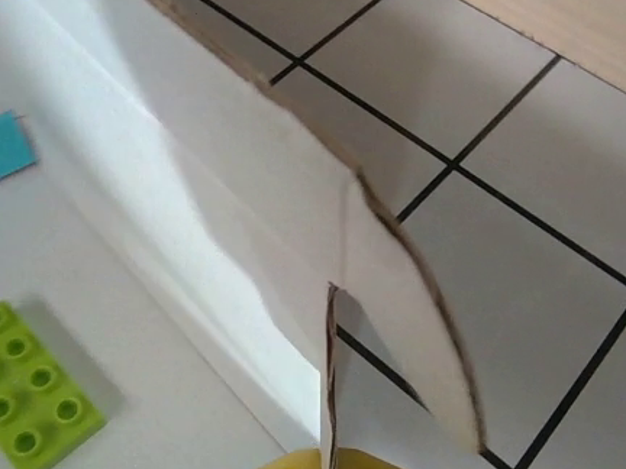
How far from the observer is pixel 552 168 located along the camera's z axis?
0.28 m

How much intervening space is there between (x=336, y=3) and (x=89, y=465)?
0.878 feet

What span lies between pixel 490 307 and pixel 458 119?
0.334 ft

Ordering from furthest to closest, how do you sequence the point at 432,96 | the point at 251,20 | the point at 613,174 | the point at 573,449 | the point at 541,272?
the point at 251,20
the point at 432,96
the point at 613,174
the point at 541,272
the point at 573,449

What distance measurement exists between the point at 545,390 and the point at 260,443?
113 millimetres

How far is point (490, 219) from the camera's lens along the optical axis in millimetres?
260

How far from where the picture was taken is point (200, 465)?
0.670ft

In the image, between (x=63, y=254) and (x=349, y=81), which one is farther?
(x=349, y=81)

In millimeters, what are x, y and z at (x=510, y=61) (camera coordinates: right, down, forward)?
(105, -92, 310)

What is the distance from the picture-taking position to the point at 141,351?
226mm

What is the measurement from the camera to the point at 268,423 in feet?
0.69

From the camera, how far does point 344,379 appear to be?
220 millimetres

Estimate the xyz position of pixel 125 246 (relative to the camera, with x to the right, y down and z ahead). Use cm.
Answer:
(-8.1, 0.5, 24.6)

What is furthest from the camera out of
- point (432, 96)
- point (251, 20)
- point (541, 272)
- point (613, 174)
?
point (251, 20)

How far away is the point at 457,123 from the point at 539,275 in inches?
3.46

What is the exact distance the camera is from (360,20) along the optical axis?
0.32m

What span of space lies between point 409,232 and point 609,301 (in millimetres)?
89

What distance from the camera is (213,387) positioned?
0.22m

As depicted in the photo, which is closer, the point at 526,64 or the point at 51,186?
the point at 51,186

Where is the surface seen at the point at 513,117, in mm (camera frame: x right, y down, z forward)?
(100, -58, 290)

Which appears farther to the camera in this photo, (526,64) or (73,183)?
(526,64)

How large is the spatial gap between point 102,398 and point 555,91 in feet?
0.86

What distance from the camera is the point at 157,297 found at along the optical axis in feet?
0.78
